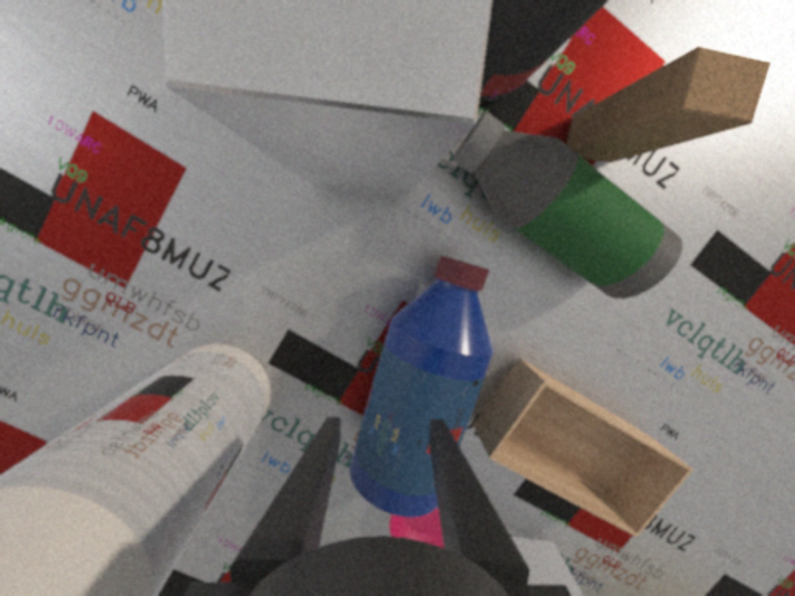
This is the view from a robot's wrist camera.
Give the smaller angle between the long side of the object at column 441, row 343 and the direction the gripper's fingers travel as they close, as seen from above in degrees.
~76 deg
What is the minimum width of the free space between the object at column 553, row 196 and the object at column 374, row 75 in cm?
~2.4 cm
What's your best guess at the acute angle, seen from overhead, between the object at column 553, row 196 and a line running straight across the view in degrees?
~33 deg
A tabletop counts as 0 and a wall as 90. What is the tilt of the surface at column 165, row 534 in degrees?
~90 deg
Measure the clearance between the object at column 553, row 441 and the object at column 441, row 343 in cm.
~2.1 cm
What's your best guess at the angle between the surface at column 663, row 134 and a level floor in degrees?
~90 deg
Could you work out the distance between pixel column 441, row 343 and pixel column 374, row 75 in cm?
~13.8 cm
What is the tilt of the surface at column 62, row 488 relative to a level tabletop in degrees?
~89 deg
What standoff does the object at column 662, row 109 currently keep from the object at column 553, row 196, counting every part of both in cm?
~1.0 cm
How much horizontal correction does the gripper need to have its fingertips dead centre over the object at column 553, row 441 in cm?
~15.4 cm
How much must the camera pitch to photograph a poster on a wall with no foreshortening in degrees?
~78 deg
